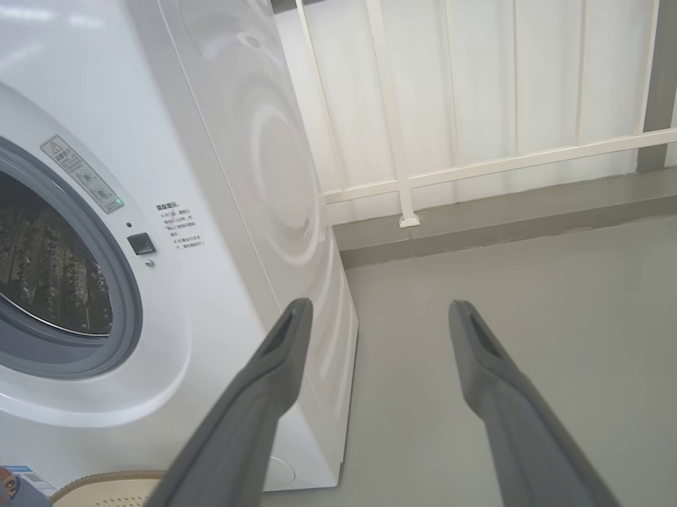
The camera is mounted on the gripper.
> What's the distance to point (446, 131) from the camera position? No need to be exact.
Roughly 121 cm
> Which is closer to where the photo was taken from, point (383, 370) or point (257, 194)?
Point (257, 194)
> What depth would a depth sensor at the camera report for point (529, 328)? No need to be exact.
Roughly 76 cm
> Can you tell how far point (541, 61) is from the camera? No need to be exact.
Roughly 108 cm
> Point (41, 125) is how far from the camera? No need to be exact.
Roughly 34 cm
